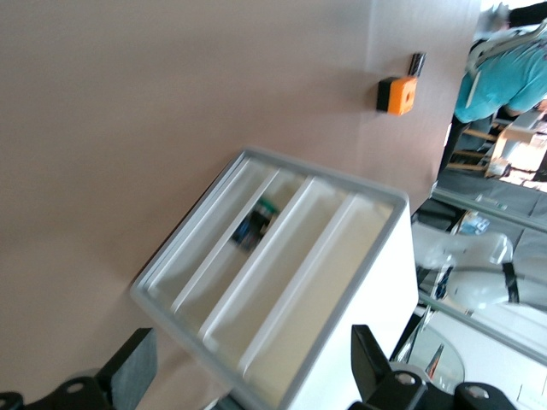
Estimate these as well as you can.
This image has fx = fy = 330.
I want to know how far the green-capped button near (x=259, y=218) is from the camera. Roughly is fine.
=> 48 cm
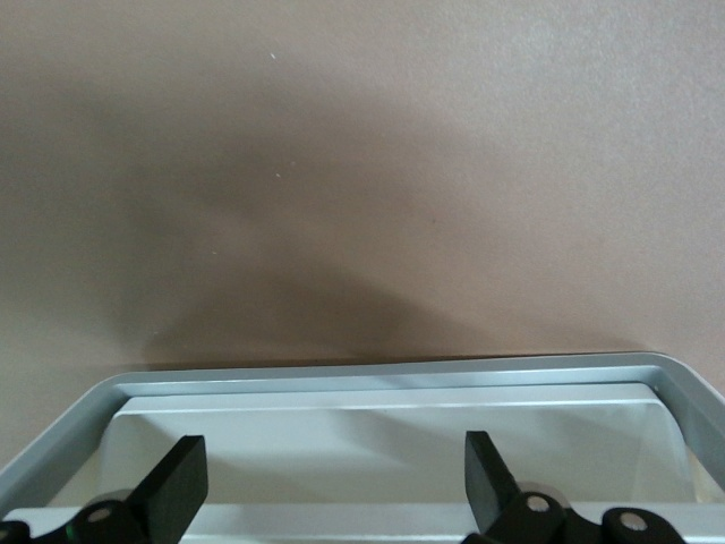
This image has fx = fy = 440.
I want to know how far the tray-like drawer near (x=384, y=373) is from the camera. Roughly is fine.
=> 21 cm
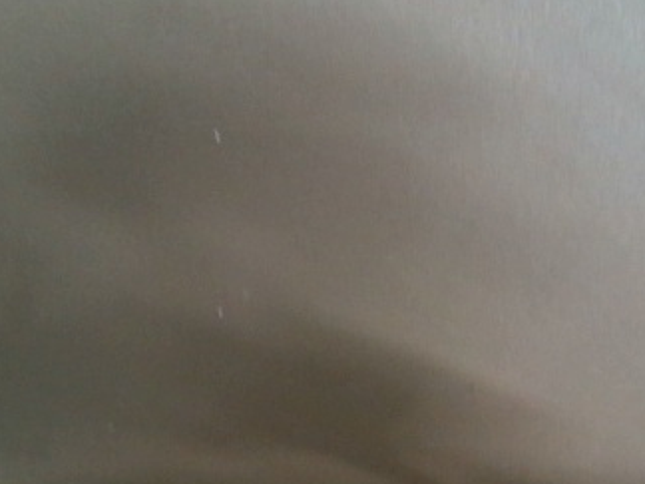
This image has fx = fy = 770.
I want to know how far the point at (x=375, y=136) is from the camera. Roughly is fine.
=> 19 cm
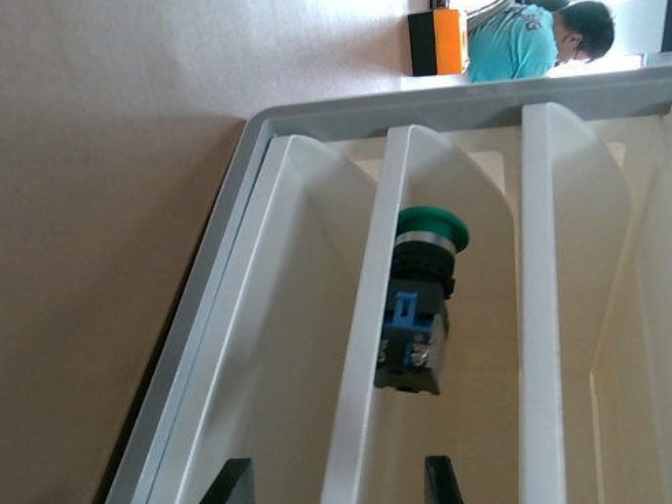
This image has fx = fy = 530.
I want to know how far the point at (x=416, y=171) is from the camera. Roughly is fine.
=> 28 cm
